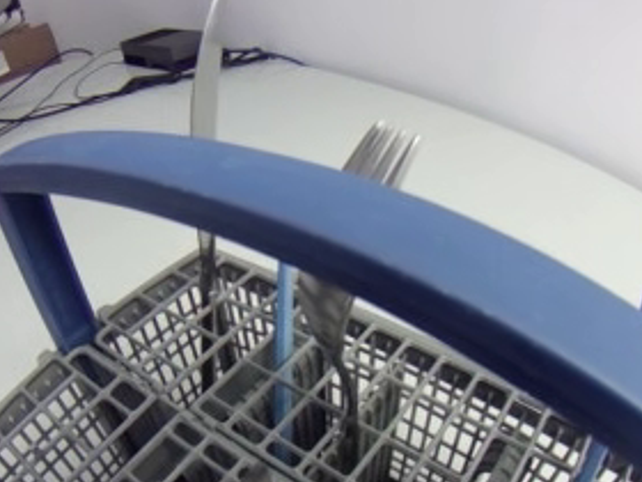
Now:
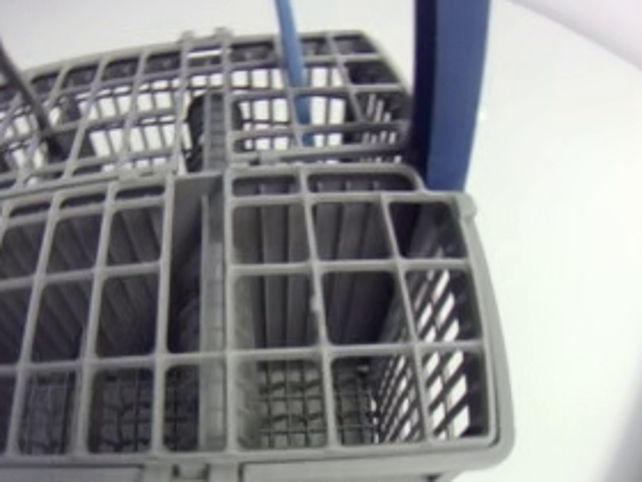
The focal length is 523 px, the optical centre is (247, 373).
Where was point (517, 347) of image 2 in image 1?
out of view
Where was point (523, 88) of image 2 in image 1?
out of view
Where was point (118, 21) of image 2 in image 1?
hidden
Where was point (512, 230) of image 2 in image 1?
out of view
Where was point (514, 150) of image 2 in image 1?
out of view
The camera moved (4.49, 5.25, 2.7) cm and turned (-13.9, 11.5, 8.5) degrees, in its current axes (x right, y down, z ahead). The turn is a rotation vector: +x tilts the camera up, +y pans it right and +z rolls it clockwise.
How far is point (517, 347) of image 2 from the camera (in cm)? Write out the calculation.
Match in image 1: out of view, so can't triangulate
Estimated depth ≈ 22.6 cm
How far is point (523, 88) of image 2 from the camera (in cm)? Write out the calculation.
Match in image 1: out of view, so can't triangulate
Estimated depth ≈ 32.2 cm
